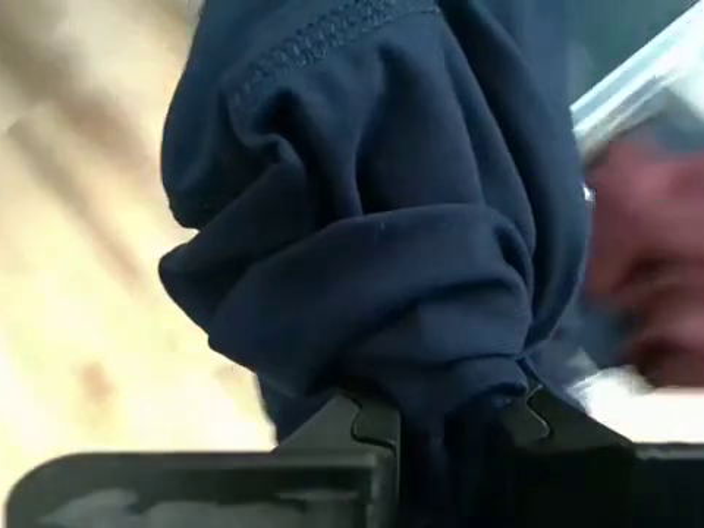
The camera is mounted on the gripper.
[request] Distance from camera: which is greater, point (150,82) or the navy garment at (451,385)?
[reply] Point (150,82)
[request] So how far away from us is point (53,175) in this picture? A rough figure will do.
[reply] Approx. 16 in
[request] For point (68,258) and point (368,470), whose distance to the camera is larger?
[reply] Point (68,258)
